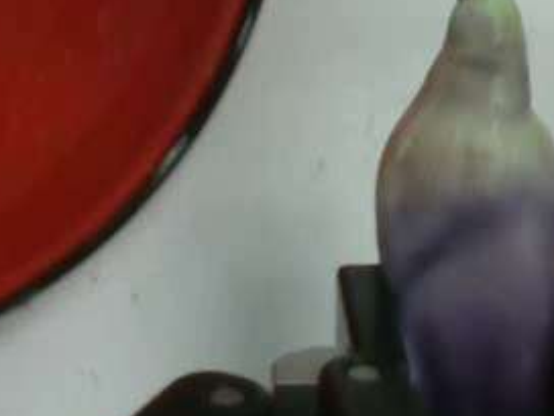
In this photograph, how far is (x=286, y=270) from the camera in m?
0.308

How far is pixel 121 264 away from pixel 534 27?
118 millimetres

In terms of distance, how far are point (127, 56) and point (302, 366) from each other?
0.516ft

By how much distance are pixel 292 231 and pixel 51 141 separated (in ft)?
0.209

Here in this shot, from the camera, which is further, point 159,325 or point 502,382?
point 159,325

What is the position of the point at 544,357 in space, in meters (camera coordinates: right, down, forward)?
(0.035, 0.019, 0.162)

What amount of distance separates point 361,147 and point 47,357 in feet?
0.315

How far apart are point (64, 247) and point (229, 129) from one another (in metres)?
0.051

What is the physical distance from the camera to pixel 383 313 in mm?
164

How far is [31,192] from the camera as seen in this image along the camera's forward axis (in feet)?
0.996

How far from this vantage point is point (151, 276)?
12.26 inches

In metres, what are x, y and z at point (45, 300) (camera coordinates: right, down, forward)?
(-0.059, 0.023, 0.315)

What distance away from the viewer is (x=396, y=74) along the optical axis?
299 millimetres

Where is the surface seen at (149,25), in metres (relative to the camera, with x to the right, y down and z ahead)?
(-0.031, -0.044, 0.296)

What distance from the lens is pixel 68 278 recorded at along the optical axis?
0.314 meters

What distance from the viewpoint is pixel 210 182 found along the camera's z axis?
0.307 meters

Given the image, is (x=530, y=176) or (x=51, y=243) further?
(x=51, y=243)

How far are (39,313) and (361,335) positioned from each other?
0.173 meters

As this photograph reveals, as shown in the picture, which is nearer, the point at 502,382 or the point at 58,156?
the point at 502,382

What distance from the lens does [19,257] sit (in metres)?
0.294

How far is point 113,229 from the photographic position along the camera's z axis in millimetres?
286
